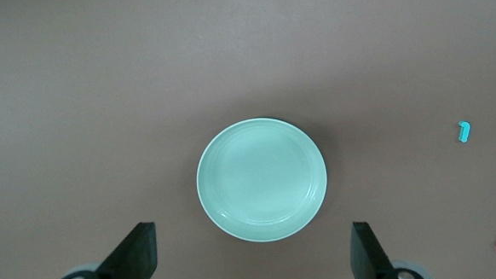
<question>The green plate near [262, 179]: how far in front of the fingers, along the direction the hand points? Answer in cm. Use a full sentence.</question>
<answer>In the pointing direction, the distance still to close between the jaws and the green plate is 35.4 cm.</answer>
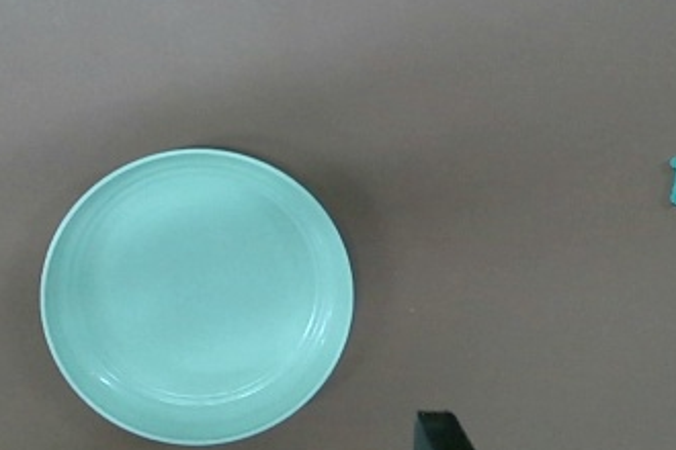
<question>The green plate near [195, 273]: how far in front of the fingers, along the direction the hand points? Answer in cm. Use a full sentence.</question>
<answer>In the pointing direction, the distance still to close between the jaws and the green plate is 35.4 cm.</answer>
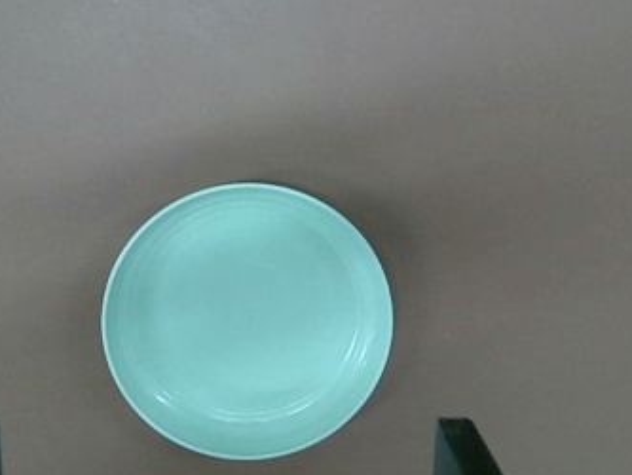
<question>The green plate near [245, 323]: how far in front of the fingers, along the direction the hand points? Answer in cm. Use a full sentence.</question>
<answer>In the pointing direction, the distance still to close between the jaws and the green plate is 35.2 cm.</answer>
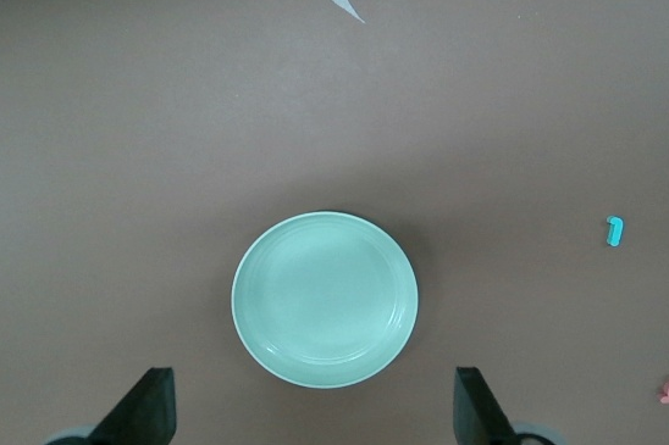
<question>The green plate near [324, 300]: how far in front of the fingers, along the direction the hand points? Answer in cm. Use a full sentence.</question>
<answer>In the pointing direction, the distance still to close between the jaws and the green plate is 35.5 cm.</answer>
